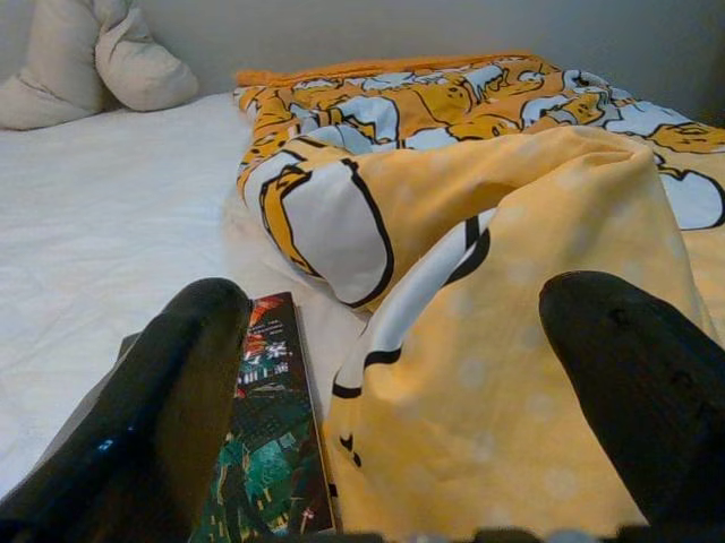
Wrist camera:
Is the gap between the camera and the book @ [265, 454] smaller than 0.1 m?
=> Nope.
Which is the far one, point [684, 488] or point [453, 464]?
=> Point [453, 464].
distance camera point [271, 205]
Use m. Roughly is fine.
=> 0.39 m.
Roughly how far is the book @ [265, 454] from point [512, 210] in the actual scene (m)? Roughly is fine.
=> 0.18 m.
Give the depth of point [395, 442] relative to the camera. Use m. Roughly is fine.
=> 0.18 m.
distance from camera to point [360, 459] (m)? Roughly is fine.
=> 0.20 m.
